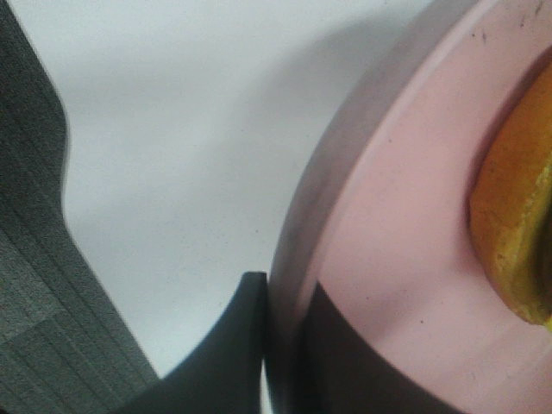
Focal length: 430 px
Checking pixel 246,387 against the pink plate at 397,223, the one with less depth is pixel 246,387.
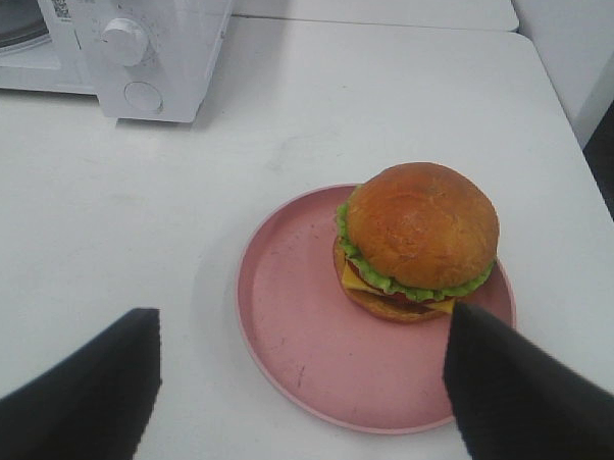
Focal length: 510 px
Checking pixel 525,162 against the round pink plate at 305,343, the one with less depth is the round pink plate at 305,343.
